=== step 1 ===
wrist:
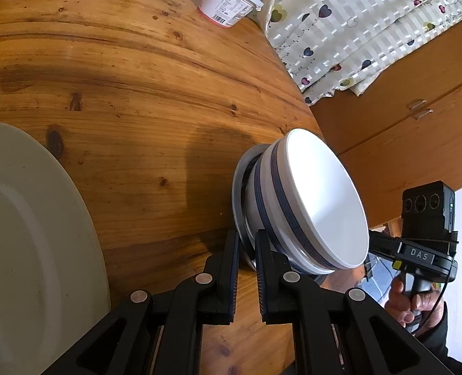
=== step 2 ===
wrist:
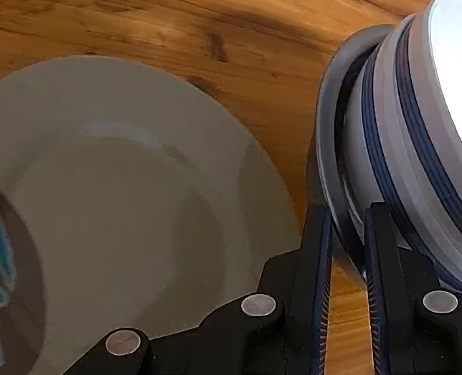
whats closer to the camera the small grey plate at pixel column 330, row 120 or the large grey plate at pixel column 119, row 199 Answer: the small grey plate
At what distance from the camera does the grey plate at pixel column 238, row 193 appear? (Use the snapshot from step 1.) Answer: 14.1 cm
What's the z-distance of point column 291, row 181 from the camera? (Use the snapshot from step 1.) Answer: 11.3 cm
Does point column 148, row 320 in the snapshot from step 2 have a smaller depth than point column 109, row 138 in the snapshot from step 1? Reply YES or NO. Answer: NO
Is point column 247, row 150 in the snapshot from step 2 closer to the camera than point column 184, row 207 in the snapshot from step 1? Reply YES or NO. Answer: NO
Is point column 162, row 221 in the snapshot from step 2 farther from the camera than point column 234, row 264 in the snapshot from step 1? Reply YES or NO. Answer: YES
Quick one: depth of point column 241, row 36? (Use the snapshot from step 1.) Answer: 38.1 cm
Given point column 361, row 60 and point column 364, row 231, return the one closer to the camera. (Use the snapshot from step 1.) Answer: point column 364, row 231
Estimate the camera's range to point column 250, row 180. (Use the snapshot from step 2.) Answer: 19.1 cm
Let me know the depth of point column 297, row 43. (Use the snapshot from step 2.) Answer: 27.9 cm
